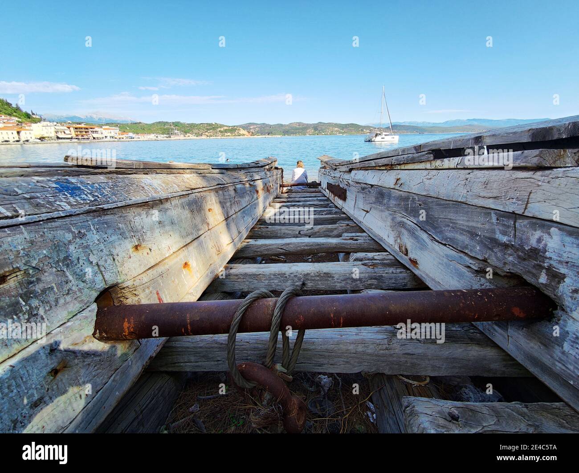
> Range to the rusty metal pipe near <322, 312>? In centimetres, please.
68.6 centimetres.
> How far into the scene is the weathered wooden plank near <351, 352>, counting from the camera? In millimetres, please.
815 millimetres.
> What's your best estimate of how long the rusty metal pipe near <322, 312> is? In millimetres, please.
1019 millimetres.
